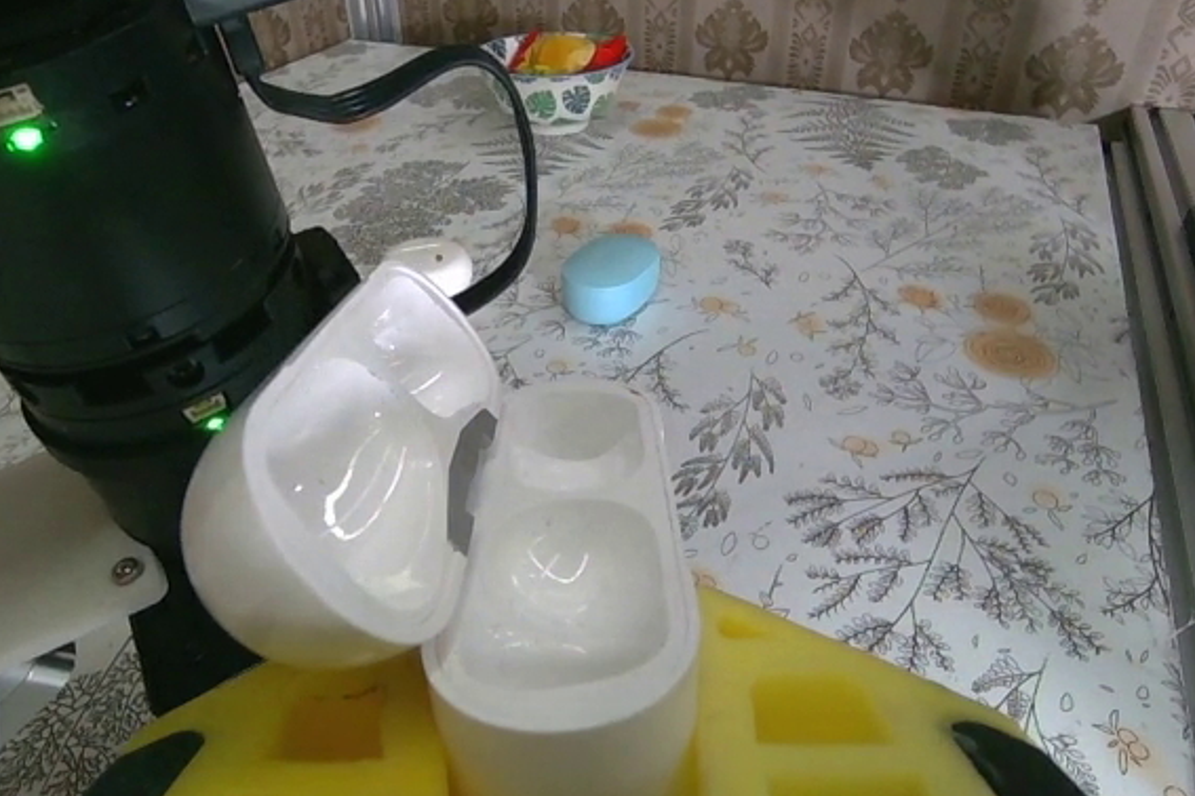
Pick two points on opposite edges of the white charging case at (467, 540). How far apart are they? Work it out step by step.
Physical span ≈ 4.1 cm
Opposite edges: (272, 377), (691, 727)
Span in the image = √((691 − 272)² + (727 − 377)²) = 546 px
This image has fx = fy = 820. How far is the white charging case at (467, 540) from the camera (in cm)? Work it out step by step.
Depth = focal length × physical span / span in the image = 820 × 4.1 / 546 = 6.2 cm
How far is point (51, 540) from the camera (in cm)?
16.6
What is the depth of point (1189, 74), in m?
0.620
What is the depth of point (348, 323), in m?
0.081
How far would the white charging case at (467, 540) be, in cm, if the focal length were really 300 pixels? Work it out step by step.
Depth = focal length × physical span / span in the image = 300 × 4.1 / 546 = 2.3 cm
